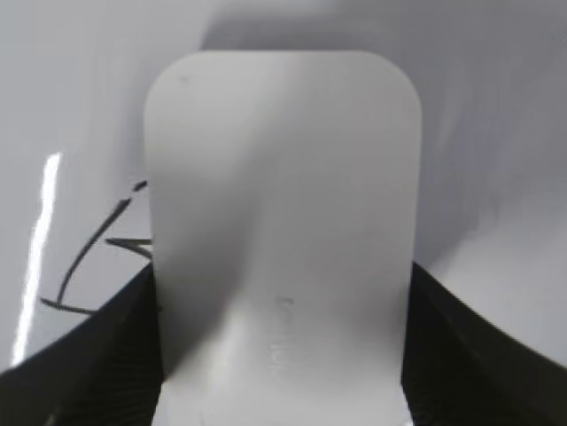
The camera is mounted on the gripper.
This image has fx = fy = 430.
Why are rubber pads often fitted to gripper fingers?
They add friction so that held objects are less likely to slip.
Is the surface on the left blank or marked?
Marked with dark lines
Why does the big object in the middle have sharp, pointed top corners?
Its top corners are rounded
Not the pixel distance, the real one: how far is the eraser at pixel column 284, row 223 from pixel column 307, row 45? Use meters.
Going straight from the eraser at pixel column 284, row 223 to pixel column 307, row 45 covers 0.054m.
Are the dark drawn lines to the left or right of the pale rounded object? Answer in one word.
Left
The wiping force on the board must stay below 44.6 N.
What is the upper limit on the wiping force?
44.6 N
